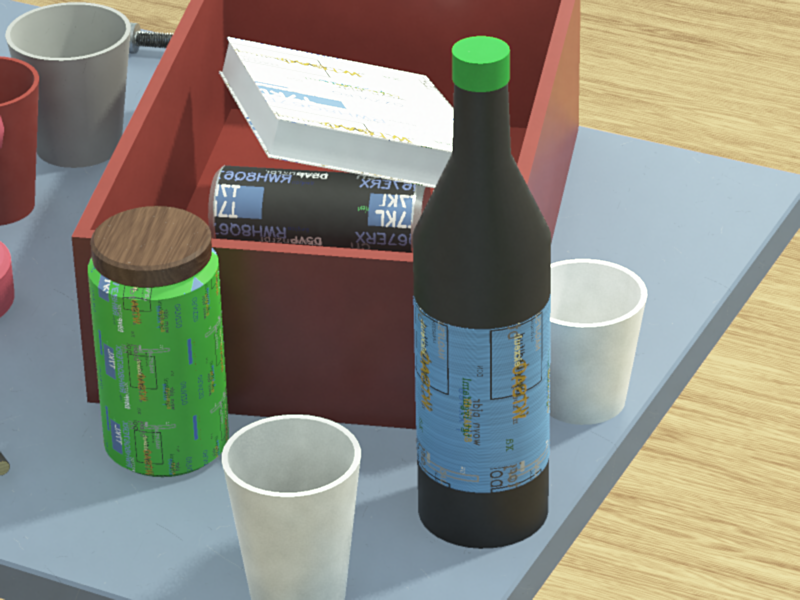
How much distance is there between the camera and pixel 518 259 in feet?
5.078

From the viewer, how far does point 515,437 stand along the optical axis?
5.275 feet

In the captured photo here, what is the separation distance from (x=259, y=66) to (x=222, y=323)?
21.9 centimetres

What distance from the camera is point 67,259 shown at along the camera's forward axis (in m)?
1.917

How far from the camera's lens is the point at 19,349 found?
71.94 inches

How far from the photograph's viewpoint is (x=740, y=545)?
9.385ft

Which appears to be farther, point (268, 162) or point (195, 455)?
point (268, 162)

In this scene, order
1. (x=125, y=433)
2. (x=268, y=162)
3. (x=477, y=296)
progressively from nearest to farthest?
(x=477, y=296) → (x=125, y=433) → (x=268, y=162)

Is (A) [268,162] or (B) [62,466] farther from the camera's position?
(A) [268,162]

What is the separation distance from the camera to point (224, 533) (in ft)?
5.453

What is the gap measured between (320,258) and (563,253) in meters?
0.270

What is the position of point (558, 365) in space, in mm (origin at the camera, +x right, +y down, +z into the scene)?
(95, 39, 1720)

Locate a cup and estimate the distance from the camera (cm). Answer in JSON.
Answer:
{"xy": [592, 338], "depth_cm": 170.0}

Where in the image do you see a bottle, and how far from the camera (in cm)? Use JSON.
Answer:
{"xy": [482, 325], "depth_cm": 156.2}

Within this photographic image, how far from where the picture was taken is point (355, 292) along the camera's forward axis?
1.698 metres

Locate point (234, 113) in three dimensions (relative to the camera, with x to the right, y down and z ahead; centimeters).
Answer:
(-11.9, -13.4, 207.4)

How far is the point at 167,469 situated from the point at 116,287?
125 mm

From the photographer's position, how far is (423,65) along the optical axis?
6.673 ft

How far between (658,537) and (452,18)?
992 mm
